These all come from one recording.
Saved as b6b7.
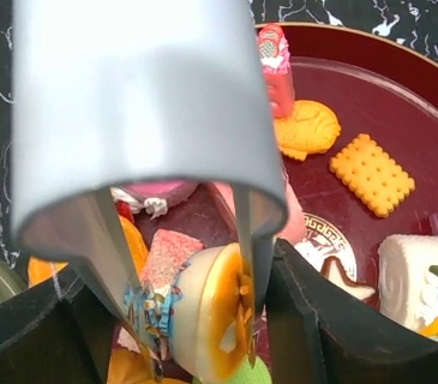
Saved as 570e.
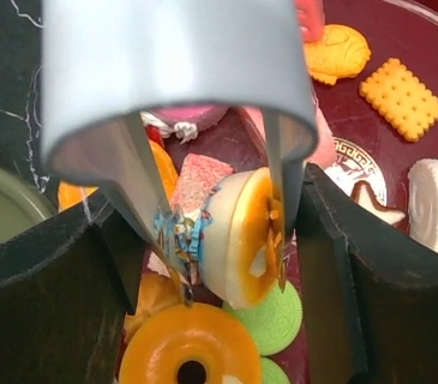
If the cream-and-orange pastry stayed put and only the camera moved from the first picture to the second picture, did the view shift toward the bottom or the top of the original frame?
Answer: The bottom
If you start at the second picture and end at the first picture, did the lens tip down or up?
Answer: Up
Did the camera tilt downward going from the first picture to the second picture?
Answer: Yes
